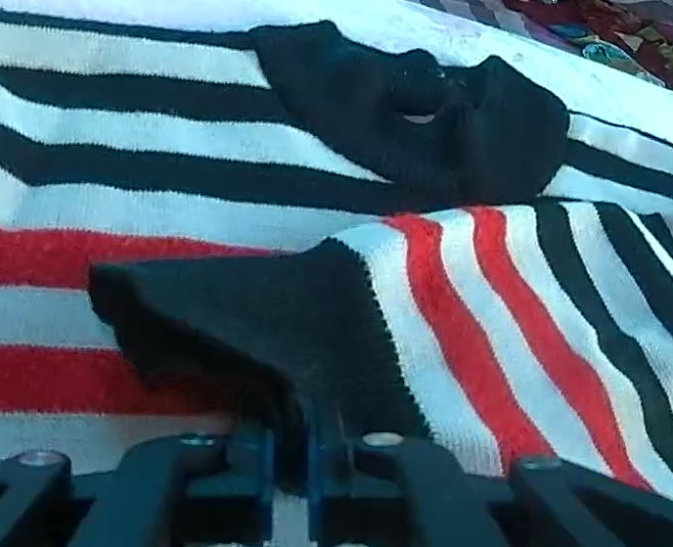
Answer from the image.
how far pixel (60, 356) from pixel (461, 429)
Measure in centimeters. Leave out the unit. 9.9
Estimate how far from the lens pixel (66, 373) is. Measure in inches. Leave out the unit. 6.3
